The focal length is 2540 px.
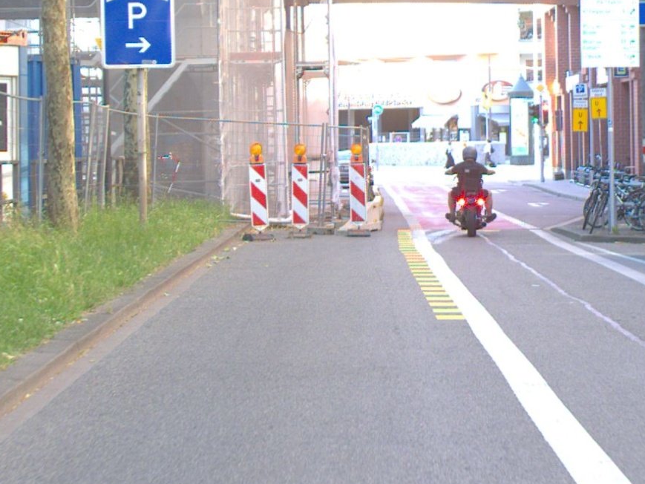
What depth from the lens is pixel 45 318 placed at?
59.9 ft

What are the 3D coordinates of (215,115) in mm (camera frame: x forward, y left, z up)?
(58352, 2450, 2884)

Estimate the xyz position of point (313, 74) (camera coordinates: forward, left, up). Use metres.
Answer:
(59.65, 0.21, 3.90)

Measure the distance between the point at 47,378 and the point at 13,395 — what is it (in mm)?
1113

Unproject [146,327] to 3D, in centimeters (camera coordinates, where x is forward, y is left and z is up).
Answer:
(2164, 150, -72)

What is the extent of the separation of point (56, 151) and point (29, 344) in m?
22.2

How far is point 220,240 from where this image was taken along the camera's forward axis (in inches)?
1439

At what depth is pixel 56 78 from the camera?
1544 inches

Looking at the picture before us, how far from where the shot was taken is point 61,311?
19.7m

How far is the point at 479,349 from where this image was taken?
1961cm

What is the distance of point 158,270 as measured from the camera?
26.7 metres

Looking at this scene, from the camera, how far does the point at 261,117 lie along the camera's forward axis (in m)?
48.7

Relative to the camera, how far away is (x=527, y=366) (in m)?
18.1

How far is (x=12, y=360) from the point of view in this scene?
16.1 metres
